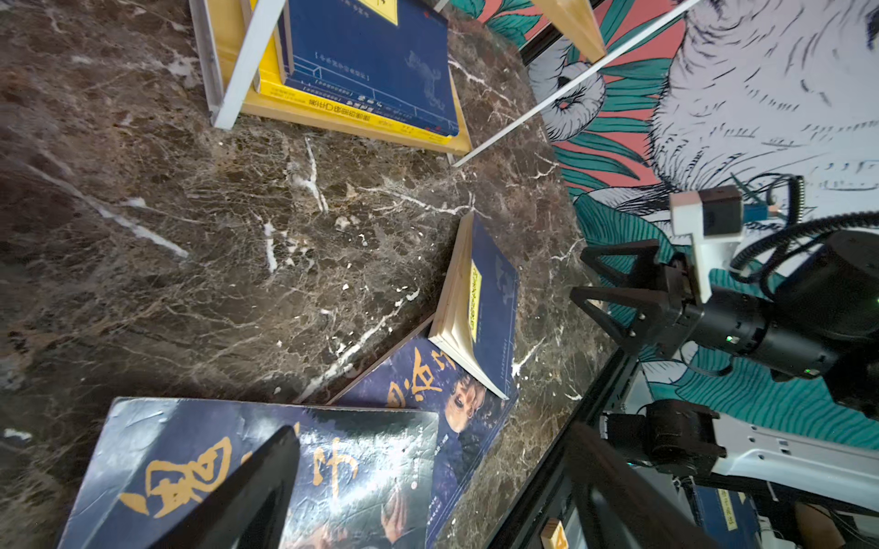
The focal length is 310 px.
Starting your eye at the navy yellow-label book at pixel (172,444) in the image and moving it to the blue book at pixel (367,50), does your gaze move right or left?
Right.
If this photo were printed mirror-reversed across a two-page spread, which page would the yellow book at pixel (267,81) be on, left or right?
Right.
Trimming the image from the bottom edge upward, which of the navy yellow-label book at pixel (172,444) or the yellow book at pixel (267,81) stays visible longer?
The yellow book.
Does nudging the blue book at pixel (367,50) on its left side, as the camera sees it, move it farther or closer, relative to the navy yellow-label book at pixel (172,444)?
Farther.
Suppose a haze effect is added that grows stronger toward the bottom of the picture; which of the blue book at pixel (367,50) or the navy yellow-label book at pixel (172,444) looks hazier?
The navy yellow-label book.
